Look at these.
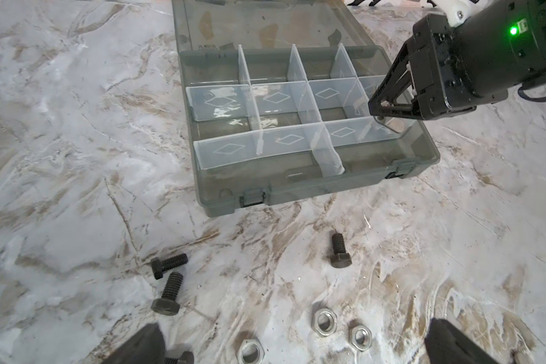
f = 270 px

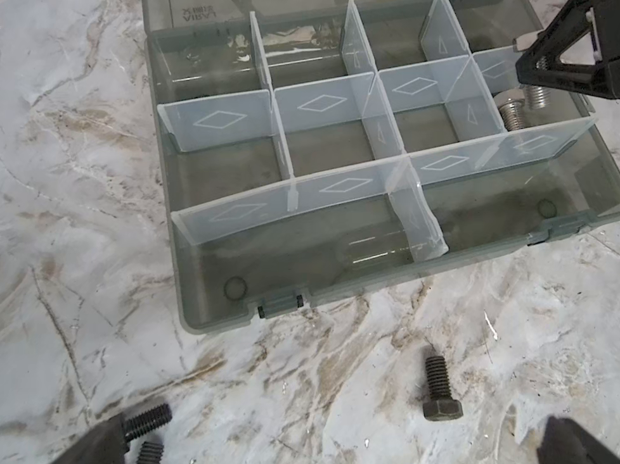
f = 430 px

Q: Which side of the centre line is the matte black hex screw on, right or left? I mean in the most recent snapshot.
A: Right.
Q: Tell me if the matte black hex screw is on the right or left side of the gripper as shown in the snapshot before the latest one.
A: Left.
